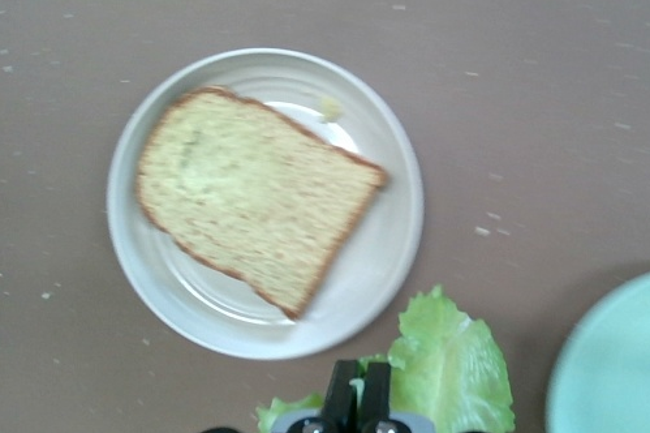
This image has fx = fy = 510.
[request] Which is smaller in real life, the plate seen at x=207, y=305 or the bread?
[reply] bread
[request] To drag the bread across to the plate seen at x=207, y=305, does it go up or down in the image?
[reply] down
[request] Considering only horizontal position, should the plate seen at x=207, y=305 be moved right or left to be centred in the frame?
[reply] right
